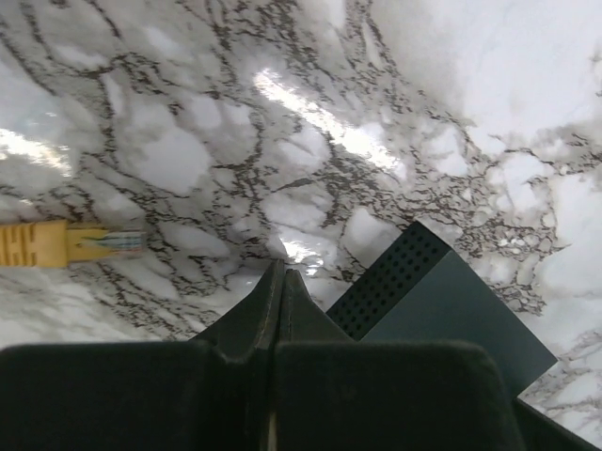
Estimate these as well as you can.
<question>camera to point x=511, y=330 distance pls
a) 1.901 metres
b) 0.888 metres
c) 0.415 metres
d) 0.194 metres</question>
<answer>d</answer>
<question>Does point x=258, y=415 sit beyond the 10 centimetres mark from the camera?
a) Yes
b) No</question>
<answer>b</answer>
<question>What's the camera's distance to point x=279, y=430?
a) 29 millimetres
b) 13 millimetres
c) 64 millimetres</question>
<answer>a</answer>
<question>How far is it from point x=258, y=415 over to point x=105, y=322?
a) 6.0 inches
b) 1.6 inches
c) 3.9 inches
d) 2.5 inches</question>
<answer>c</answer>
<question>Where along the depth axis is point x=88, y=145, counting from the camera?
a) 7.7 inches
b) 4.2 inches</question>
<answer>b</answer>
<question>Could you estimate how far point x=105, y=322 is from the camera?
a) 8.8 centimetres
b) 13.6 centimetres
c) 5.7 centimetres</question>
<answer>b</answer>
